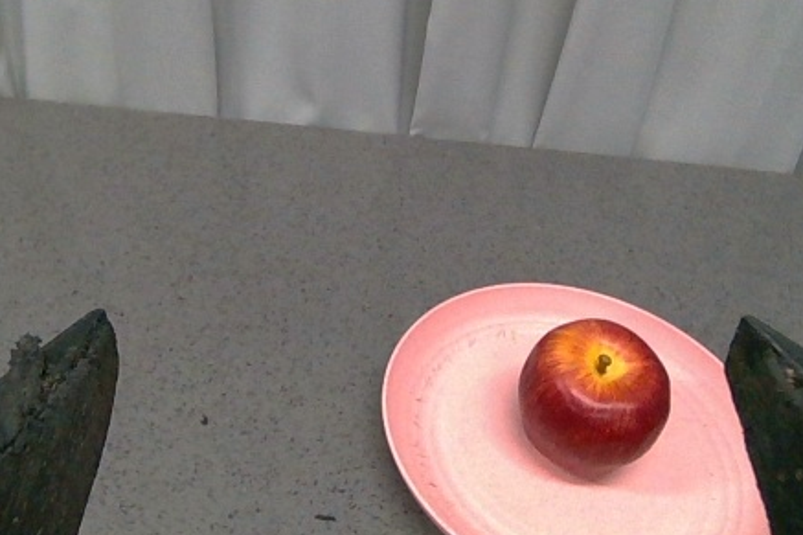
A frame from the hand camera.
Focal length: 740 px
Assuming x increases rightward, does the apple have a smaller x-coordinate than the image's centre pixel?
no
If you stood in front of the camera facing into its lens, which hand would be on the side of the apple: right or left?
left
